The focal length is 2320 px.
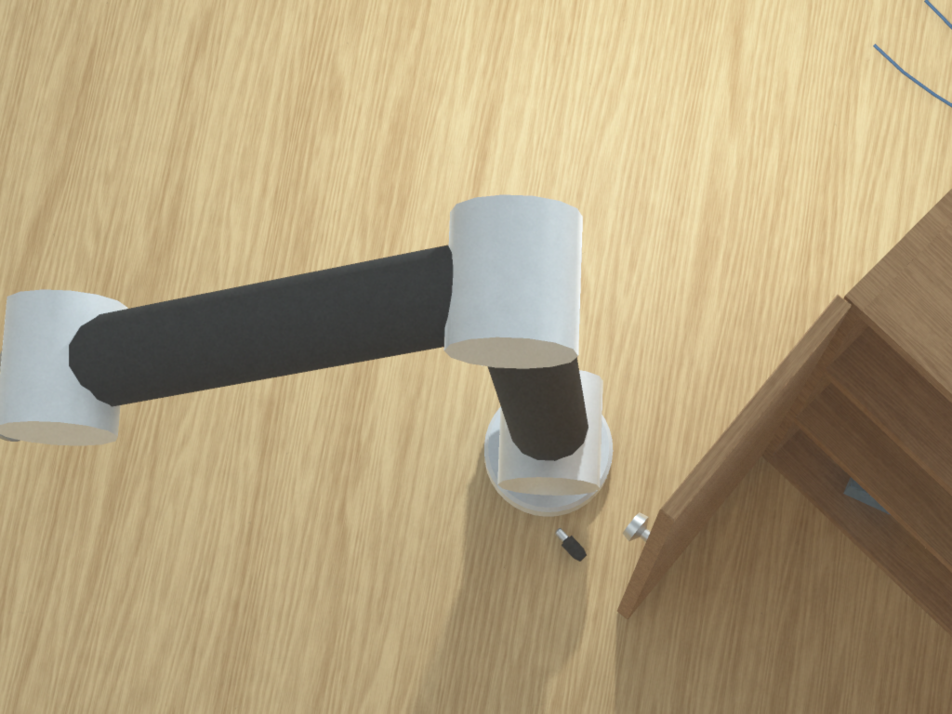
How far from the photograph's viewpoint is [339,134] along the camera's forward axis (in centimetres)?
246.7

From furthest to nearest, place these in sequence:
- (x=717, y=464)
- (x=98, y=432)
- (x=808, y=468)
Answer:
(x=808, y=468)
(x=98, y=432)
(x=717, y=464)

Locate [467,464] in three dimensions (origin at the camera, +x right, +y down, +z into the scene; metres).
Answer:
(-0.009, 0.110, 2.384)

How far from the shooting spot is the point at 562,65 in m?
2.483

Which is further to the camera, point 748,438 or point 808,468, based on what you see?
point 808,468

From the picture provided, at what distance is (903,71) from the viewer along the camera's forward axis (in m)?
2.475

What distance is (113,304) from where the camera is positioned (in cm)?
188.0

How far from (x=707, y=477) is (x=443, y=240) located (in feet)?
2.470

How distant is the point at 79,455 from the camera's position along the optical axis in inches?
94.06

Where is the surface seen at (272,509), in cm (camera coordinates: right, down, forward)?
(-20.8, 15.7, 237.4)

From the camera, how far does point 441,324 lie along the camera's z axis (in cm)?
172.8

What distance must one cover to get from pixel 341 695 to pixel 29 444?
41.6 cm

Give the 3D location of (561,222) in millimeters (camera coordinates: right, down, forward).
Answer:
(63, -99, 1709)

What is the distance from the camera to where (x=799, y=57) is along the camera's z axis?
248.4 centimetres

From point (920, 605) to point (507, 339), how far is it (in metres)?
0.828

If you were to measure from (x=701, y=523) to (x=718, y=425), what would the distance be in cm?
17.0

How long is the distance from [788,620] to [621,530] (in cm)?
19.2

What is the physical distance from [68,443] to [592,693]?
0.667 m

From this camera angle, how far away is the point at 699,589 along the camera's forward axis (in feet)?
7.718

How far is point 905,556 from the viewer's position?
234.1 cm

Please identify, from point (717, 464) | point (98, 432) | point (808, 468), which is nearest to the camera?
point (717, 464)

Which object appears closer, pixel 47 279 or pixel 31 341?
pixel 31 341

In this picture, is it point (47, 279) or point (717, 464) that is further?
point (47, 279)
